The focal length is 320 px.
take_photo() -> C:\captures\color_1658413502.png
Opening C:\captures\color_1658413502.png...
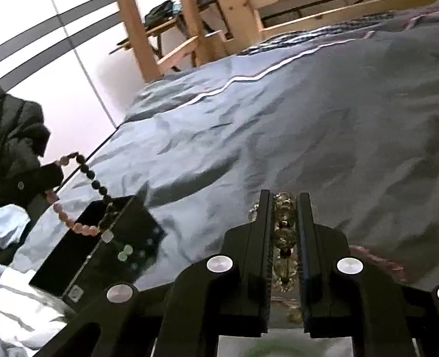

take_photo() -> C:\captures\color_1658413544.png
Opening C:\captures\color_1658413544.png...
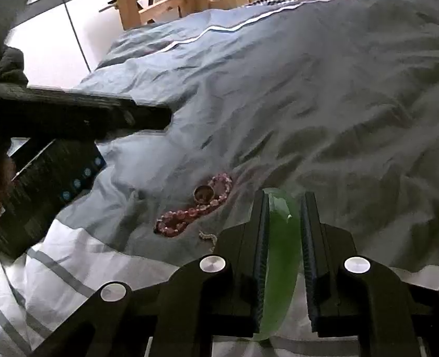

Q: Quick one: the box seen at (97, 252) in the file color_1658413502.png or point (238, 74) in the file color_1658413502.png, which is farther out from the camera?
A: point (238, 74) in the file color_1658413502.png
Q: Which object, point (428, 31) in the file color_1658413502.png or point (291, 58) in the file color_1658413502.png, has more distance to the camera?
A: point (291, 58) in the file color_1658413502.png
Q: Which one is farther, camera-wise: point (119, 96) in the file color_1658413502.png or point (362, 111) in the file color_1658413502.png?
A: point (119, 96) in the file color_1658413502.png
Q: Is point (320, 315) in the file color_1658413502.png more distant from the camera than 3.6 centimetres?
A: yes
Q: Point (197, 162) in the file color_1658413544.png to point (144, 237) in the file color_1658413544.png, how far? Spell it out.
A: nine centimetres
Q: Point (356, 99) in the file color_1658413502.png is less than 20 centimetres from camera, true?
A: no
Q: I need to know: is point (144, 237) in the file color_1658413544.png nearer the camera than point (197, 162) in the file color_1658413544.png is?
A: yes
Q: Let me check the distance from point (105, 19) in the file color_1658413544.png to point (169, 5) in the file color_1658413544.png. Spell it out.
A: one hundred eighty-five centimetres
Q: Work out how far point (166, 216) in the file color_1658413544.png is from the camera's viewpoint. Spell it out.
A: twenty-eight centimetres
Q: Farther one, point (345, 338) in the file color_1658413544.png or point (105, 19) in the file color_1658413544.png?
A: point (105, 19) in the file color_1658413544.png
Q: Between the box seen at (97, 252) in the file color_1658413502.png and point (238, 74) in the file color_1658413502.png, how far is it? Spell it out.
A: forty-eight centimetres
